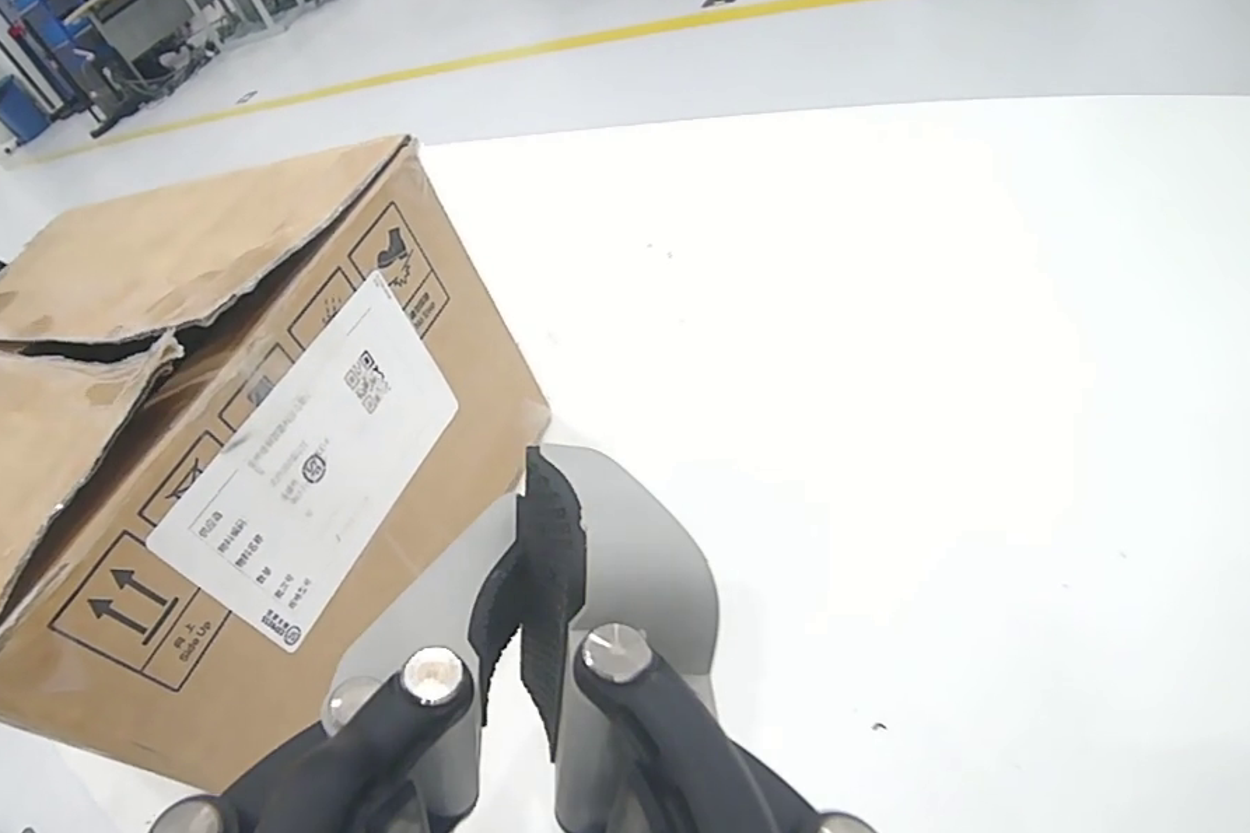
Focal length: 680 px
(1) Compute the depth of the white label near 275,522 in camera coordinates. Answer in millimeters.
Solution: The camera is 234 millimeters from the white label near 275,522.
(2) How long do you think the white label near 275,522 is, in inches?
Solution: That's around 4.9 inches.
